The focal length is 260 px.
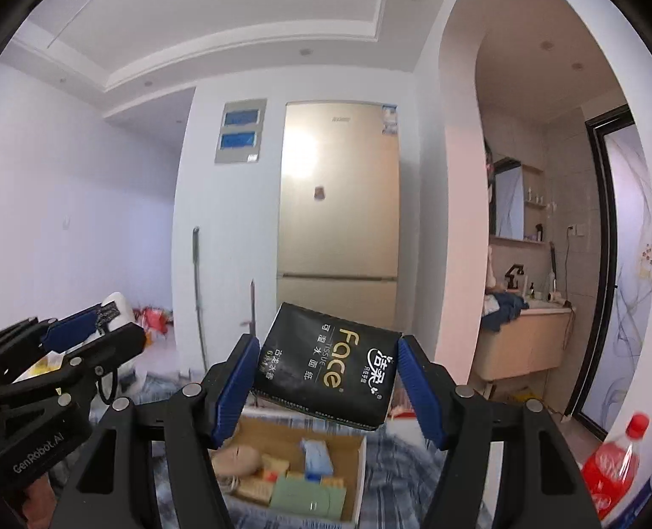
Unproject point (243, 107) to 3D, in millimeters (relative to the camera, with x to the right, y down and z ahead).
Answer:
(-590, -1135, 1568)

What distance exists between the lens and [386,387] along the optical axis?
100 millimetres

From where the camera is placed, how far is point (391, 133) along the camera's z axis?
3.445ft

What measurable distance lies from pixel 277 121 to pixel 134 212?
2.241 metres

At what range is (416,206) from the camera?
1575mm

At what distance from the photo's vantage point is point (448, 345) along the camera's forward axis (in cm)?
116.6

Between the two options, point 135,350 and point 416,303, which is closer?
point 135,350

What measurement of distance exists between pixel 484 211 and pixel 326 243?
0.809 metres

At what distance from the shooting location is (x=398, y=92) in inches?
60.02

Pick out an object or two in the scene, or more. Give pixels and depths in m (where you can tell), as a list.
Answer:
- red soda bottle (611, 467)
- blue striped cloth (394, 463): 0.320 m
- washbasin cabinet (522, 344): 1.121 m
- gold fridge (339, 208): 1.079 m
- black tissue pack (326, 365): 0.105 m

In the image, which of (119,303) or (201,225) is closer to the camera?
(119,303)

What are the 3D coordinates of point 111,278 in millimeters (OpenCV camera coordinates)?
(-2448, 137, 2243)

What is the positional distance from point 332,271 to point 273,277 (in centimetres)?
64.4

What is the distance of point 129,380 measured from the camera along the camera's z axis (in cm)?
46.4

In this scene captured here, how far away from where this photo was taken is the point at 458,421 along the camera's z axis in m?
0.058

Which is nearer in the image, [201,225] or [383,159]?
[383,159]

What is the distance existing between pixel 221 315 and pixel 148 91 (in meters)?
2.125

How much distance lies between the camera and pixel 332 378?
0.102 meters
